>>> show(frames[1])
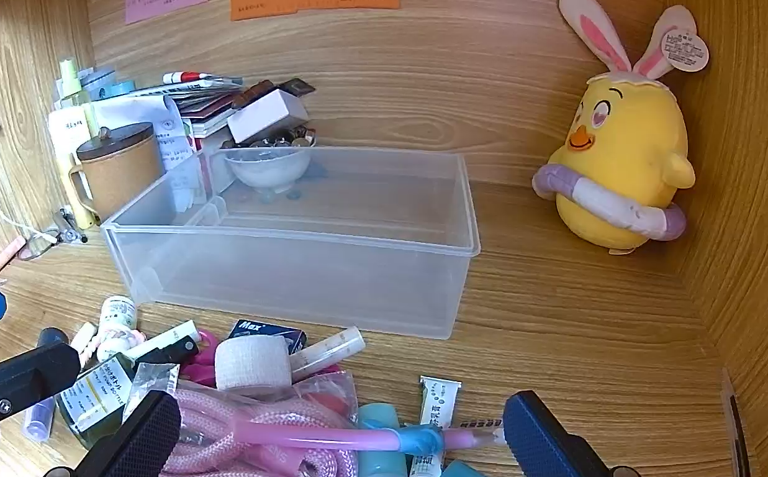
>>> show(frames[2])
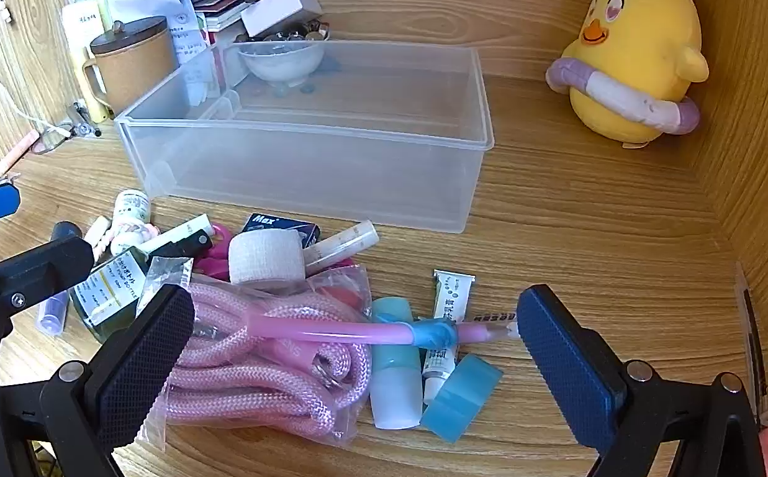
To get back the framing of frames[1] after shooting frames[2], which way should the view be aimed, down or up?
up
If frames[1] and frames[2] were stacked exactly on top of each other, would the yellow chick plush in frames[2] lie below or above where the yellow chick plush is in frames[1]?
above
